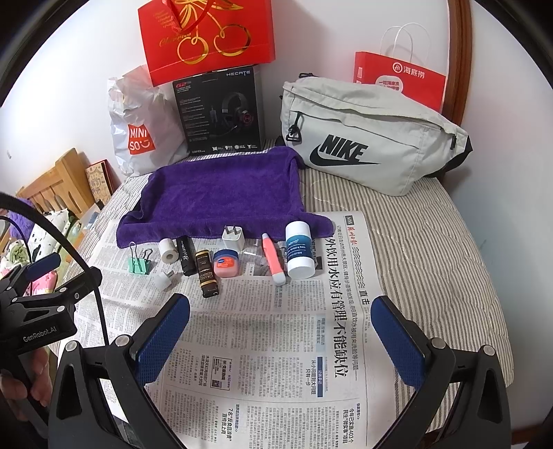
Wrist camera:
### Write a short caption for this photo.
Small items lie on newspaper and purple cloth in front of several bags, with gripper jaws in the foreground.

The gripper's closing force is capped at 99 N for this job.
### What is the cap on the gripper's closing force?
99 N

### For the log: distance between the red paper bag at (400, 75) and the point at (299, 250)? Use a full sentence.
Measured point to point, the red paper bag at (400, 75) and the point at (299, 250) are 468 mm apart.

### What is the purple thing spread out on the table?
It is a piece of purple cloth.

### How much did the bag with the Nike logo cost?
Can't tell from the photo.

